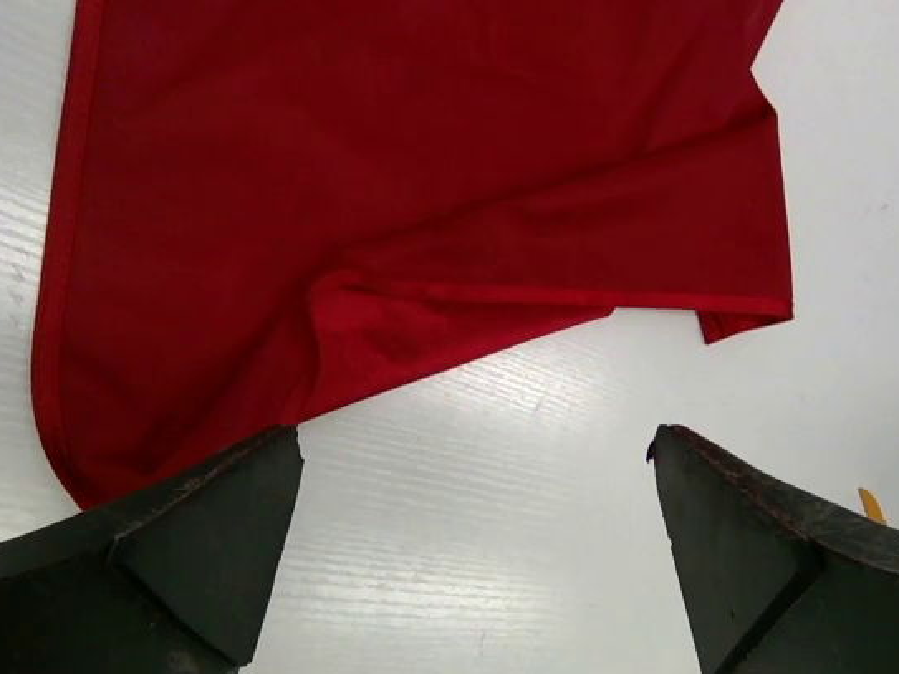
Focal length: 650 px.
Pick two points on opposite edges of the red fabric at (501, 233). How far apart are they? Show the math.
Physical size ~ 34.9 cm
Edges: (50, 233), (785, 233)
Size in pixels = 785 - 50 = 735 px
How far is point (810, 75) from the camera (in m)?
0.39
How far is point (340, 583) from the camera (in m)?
0.28
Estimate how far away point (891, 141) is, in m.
0.43
